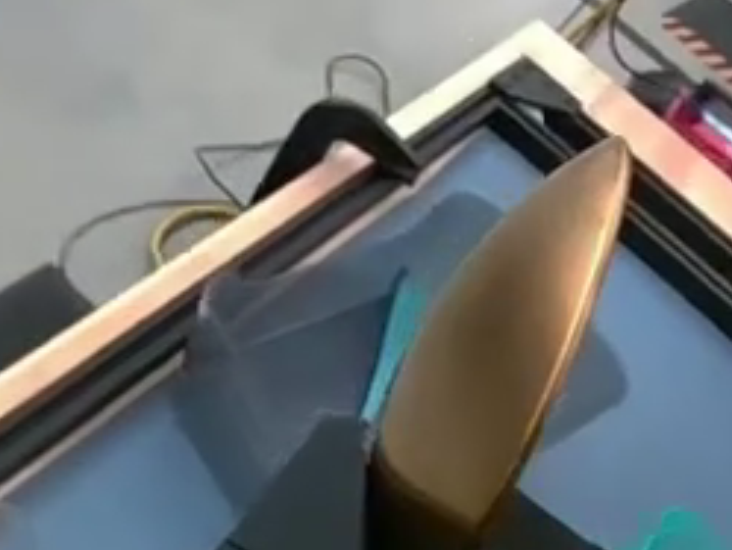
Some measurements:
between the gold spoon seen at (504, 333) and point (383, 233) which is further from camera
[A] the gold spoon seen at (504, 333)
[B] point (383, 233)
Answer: [B] point (383, 233)
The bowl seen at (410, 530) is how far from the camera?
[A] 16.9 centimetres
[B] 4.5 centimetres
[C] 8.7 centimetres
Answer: [C] 8.7 centimetres
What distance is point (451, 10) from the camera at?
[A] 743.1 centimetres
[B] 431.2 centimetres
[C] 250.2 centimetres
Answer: [C] 250.2 centimetres
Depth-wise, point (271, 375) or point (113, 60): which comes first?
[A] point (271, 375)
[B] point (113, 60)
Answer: [A] point (271, 375)
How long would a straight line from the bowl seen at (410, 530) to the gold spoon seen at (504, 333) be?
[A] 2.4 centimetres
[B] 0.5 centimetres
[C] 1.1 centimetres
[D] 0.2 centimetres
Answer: [A] 2.4 centimetres
